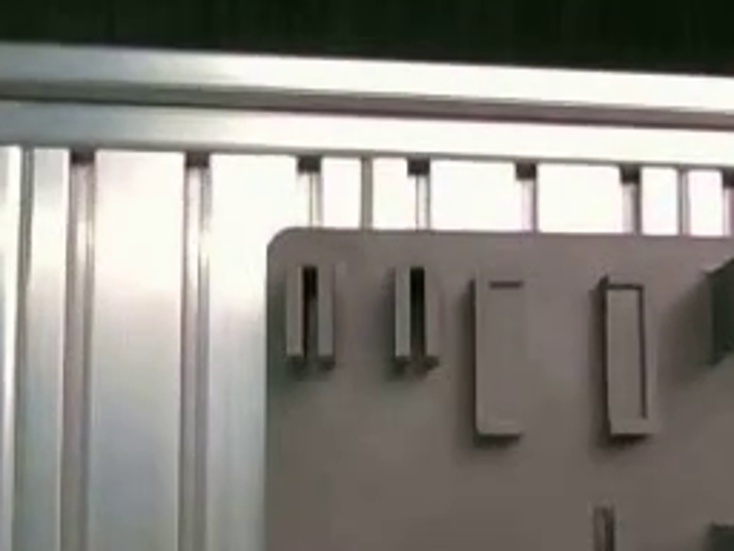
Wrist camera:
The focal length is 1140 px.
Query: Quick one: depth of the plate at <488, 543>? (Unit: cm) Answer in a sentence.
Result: In this image, the depth of the plate at <488, 543> is roughly 39.3 cm.
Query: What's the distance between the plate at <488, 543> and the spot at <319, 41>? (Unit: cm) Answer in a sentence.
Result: Measured in 3D, the distance from the plate at <488, 543> to the spot at <319, 41> is 94.5 cm.
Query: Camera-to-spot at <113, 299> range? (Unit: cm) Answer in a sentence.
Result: Along the camera's viewing axis, the spot at <113, 299> is 41.8 cm out.
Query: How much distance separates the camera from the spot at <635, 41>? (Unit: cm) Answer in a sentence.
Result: Judging by eye, the spot at <635, 41> is 128.2 cm from the camera.
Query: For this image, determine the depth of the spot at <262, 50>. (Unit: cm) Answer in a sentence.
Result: The distance between the camera and the spot at <262, 50> comes out to 126.9 cm.
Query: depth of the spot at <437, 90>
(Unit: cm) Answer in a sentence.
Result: The estimated depth of the spot at <437, 90> from the camera is 43.2 cm.
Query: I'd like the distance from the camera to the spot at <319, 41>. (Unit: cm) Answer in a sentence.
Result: From the viewpoint of this photo, the spot at <319, 41> is 127.2 cm away.
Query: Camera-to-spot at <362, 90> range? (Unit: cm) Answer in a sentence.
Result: The scene depth at the spot at <362, 90> is 43.2 cm.
